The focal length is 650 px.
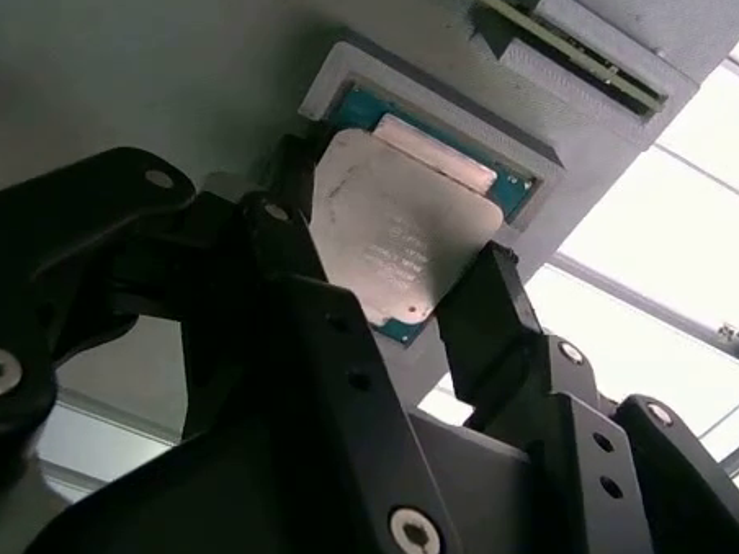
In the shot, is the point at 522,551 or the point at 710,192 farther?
the point at 710,192

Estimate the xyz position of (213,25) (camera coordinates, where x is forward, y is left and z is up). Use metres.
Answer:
(0.134, 0.033, 0.054)

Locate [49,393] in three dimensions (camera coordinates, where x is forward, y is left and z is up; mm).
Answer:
(64, 32, -12)

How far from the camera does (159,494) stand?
0.065 metres

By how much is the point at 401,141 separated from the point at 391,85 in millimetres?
12

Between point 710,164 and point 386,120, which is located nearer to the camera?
point 386,120

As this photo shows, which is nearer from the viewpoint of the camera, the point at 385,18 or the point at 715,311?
the point at 385,18

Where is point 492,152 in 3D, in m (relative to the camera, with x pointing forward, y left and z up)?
(0.140, -0.027, 0.027)

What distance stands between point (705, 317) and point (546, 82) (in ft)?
0.346

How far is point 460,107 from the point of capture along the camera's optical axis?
136 millimetres

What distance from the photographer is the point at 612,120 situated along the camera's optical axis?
0.406 feet

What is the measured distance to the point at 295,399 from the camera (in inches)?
3.08

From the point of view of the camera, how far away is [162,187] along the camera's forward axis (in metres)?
0.105

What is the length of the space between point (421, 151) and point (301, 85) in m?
0.031

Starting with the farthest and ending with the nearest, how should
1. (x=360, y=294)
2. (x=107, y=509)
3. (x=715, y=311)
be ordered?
(x=715, y=311), (x=360, y=294), (x=107, y=509)

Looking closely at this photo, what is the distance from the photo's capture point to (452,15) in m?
0.134

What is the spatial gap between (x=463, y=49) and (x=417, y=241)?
0.142 feet

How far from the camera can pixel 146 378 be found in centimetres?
19.2

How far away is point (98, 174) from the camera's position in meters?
0.099

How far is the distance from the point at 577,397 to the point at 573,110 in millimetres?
67

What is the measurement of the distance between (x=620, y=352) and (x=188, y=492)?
0.159 meters

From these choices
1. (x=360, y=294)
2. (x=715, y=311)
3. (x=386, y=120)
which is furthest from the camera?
(x=715, y=311)

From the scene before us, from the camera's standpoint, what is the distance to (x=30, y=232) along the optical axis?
0.081 meters
